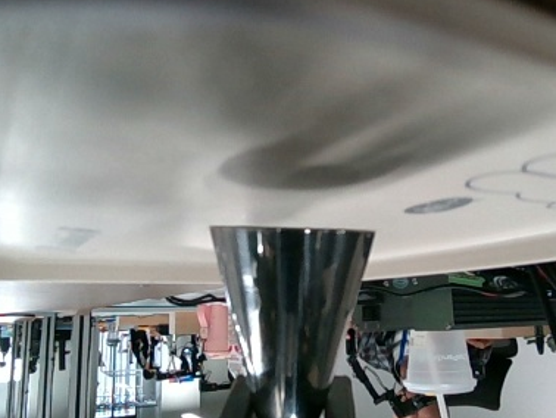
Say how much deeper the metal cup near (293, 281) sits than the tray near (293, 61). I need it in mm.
44mm, approximately.
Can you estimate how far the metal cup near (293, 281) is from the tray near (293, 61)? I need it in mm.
Roughly 56mm.
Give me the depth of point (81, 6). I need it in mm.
It's about 65mm away.
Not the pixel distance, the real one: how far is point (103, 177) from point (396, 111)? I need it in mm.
It comes to 77mm.
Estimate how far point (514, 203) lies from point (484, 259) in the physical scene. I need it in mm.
roughly 87mm
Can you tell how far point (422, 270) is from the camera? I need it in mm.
Somewhere near 297mm.
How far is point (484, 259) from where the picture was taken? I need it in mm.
About 259mm.
